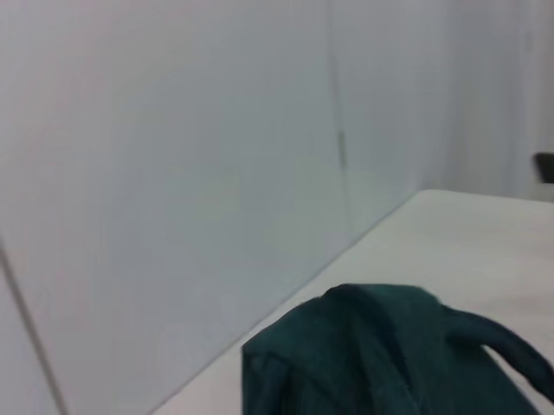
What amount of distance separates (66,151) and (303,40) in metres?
0.254

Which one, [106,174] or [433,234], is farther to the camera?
[433,234]

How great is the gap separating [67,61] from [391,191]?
471 millimetres

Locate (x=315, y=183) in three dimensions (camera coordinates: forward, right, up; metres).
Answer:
(0.550, 0.046, 0.027)

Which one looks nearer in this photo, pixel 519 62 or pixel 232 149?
pixel 232 149

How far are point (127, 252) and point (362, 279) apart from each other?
299 mm

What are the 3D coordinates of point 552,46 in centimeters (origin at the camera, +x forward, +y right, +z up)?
(114.0, 60.3, 35.2)

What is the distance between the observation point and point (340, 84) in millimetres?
551

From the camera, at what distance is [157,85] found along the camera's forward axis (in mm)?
372

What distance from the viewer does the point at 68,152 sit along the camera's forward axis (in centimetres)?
33.0

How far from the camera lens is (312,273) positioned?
1.907 feet

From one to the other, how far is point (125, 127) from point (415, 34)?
17.33 inches

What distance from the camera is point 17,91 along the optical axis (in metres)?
0.300

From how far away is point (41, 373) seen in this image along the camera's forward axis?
1.134 ft

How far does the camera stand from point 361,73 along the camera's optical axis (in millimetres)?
577

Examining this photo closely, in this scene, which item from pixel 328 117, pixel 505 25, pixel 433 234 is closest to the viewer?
pixel 328 117

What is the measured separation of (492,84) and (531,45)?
0.697 ft

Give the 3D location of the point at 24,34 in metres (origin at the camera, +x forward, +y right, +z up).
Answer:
(0.297, -0.138, 0.098)

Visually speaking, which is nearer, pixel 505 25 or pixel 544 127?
pixel 505 25

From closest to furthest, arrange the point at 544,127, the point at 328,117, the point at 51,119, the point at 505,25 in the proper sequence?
the point at 51,119 → the point at 328,117 → the point at 505,25 → the point at 544,127

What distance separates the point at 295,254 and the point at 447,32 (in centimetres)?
40.7

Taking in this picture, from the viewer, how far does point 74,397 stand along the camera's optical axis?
14.53 inches

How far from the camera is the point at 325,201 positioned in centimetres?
57.1
